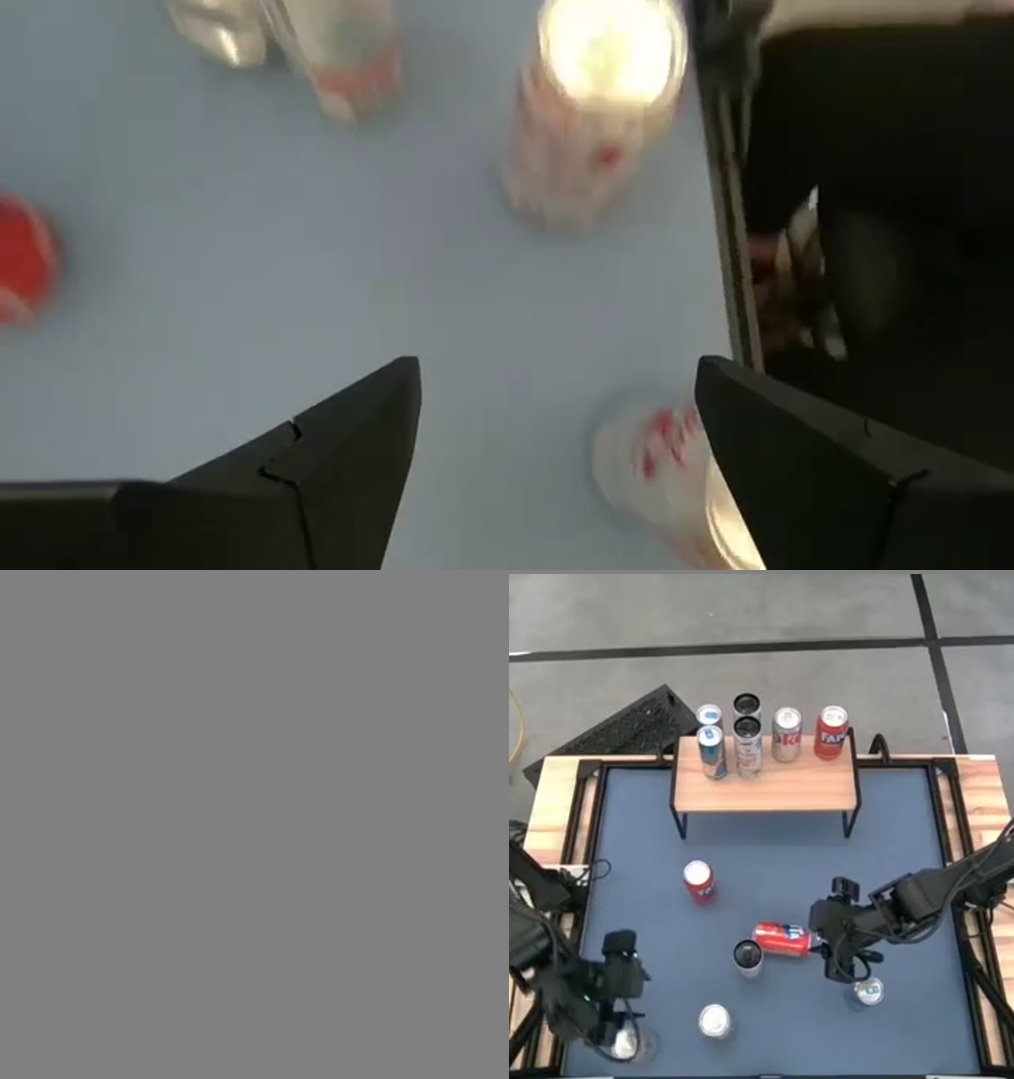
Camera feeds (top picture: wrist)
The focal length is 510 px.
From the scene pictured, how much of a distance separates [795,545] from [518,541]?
199 mm

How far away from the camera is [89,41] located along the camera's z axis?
0.274 m

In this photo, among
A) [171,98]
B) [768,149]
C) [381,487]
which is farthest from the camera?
[768,149]

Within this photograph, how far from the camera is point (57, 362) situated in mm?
242

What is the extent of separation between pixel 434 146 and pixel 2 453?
251 millimetres

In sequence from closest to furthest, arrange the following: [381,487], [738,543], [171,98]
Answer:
[381,487] < [738,543] < [171,98]

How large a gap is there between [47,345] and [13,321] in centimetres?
1.9

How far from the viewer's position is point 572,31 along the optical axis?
0.569ft

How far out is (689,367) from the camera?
278 mm

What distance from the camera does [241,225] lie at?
0.266m

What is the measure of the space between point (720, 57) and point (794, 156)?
85 millimetres

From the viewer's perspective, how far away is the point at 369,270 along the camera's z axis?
270 millimetres

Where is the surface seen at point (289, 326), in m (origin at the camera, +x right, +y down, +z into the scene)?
(-0.113, 0.018, 0.259)

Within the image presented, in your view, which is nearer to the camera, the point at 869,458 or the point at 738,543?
the point at 869,458

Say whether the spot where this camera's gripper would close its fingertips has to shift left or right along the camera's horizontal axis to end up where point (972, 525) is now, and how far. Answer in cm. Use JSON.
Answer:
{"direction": "right", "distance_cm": 3.5}

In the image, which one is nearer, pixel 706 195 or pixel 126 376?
pixel 126 376

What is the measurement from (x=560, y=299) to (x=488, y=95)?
126 mm

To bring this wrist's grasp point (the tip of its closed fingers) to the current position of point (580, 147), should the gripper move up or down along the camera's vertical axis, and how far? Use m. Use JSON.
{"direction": "up", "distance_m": 0.074}

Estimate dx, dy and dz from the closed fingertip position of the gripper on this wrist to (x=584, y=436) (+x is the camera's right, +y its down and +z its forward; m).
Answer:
(0.028, 0.057, 0.156)

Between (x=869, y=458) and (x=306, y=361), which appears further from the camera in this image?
(x=306, y=361)

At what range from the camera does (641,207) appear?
0.295m

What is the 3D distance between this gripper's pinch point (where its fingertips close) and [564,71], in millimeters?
113

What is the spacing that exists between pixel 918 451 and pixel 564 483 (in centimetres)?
21.2

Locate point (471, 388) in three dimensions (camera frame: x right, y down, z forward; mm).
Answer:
(-21, 51, 264)

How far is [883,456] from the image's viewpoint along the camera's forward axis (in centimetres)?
6.3

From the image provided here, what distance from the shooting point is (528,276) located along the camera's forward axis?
0.279 metres

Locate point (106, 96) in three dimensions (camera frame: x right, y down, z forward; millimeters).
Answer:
(-215, -102, 269)
